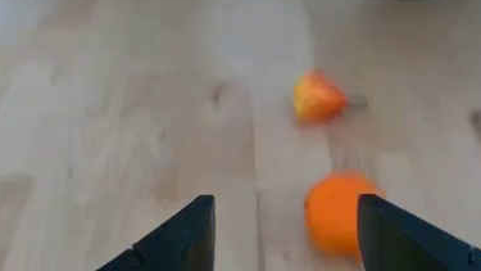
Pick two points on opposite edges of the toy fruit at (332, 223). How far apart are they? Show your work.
True span ≈ 4.3 cm
Edges: (320, 251), (355, 174)
Span in the image = √((355 - 320)² + (251 - 174)²) = 85 px
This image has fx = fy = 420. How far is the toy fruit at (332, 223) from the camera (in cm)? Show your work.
Depth = focal length · true span / span in the image = 420 · 4.3 / 85 = 21.2 cm
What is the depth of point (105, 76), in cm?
31.8
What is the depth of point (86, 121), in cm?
29.0
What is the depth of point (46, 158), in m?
0.27
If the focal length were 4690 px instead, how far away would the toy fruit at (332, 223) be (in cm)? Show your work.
Depth = focal length · true span / span in the image = 4690 · 4.3 / 85 = 237.3 cm
